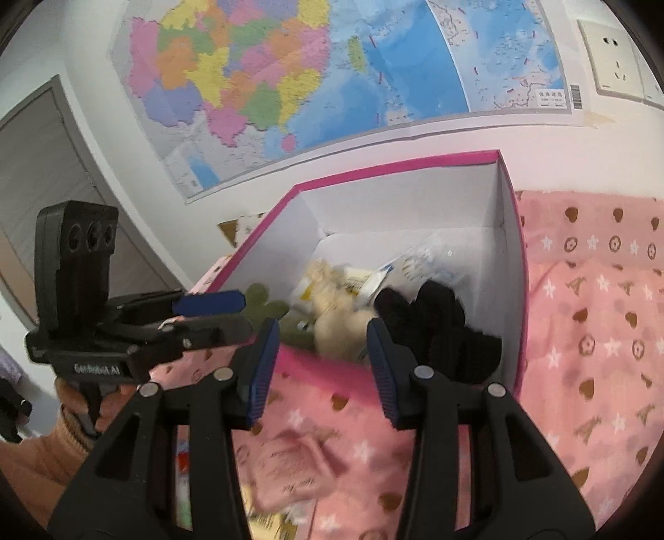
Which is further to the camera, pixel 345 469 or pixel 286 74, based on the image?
pixel 286 74

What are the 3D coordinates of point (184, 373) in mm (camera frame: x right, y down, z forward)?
(-217, 176, 329)

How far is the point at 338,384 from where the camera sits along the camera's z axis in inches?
6.68

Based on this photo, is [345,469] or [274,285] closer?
[345,469]

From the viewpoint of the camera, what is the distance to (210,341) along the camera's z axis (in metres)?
0.130

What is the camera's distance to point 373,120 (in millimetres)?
286

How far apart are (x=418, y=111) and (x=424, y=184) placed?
90mm

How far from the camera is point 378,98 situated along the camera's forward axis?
260mm

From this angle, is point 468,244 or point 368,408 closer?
point 368,408

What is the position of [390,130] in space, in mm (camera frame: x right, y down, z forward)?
(85, -163, 284)

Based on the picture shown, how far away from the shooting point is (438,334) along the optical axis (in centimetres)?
15.5

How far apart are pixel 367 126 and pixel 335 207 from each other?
0.129m

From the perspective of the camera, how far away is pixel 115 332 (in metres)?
0.109

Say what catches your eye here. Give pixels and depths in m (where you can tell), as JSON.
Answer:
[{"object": "large map", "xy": [332, 83], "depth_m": 0.271}, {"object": "green plush toy", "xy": [266, 303], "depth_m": 0.275}, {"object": "grey door", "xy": [42, 175]}, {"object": "open pink-rimmed white box", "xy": [511, 233]}, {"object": "pink patterned bedspread", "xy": [589, 324]}, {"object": "beige plush bunny", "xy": [332, 320], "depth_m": 0.200}]

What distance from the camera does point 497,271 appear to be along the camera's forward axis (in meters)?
0.226

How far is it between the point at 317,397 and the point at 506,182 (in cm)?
27.0

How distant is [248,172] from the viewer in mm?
475

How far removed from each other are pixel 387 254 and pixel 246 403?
0.289 m
